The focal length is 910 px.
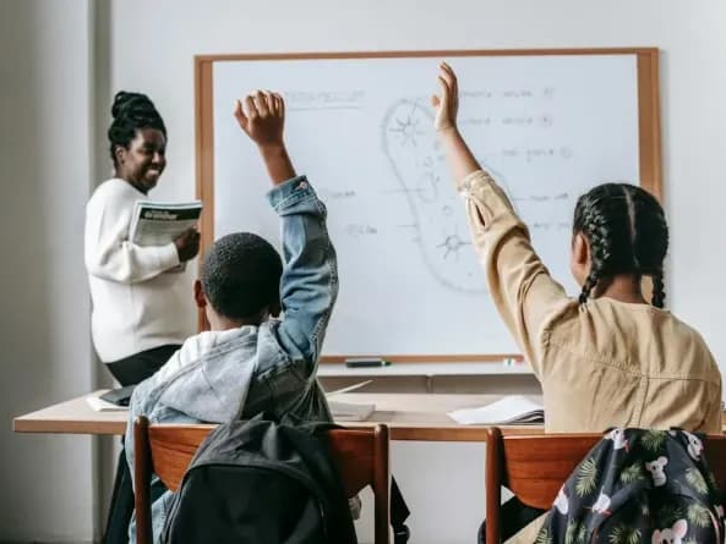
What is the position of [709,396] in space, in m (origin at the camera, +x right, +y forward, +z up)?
(0.54, 1.41, -0.19)

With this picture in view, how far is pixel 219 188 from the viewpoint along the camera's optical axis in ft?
10.7

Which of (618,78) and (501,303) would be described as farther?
(618,78)

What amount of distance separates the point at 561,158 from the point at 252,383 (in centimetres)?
205

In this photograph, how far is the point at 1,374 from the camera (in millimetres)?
3312

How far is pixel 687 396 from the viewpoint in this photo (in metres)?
1.38

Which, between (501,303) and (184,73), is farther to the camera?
(184,73)

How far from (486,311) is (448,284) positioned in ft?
0.55

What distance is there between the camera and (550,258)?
10.6 ft

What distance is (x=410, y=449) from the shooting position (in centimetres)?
332

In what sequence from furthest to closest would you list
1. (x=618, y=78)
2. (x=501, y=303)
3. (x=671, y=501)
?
(x=618, y=78) → (x=501, y=303) → (x=671, y=501)

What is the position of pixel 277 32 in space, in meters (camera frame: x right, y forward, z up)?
(-0.31, 3.28, 0.86)

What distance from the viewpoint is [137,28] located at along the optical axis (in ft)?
10.9

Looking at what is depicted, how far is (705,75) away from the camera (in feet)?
10.6

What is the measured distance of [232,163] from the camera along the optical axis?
3.27 m

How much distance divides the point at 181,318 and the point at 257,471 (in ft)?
5.70

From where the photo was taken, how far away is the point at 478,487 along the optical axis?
11.0 ft

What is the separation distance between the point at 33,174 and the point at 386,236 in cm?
129

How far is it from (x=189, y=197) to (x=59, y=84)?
1.99ft

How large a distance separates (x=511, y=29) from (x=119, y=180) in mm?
1468

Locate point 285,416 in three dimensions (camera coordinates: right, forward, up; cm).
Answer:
(-13, 153, -24)

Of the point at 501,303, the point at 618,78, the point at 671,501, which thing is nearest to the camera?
the point at 671,501

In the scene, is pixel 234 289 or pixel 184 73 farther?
pixel 184 73
